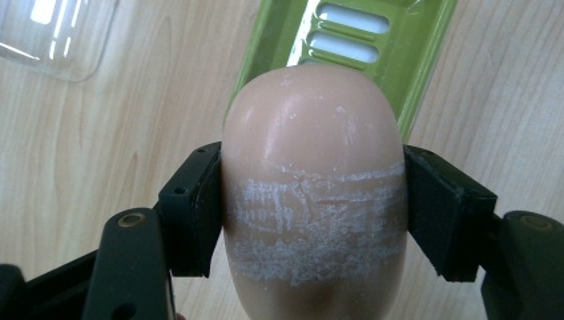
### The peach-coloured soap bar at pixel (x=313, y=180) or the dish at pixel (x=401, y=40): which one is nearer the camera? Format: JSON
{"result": "peach-coloured soap bar"}

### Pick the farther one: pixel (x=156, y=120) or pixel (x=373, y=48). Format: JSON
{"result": "pixel (x=156, y=120)"}

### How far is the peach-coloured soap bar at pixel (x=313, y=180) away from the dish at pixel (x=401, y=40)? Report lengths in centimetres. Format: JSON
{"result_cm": 13.0}

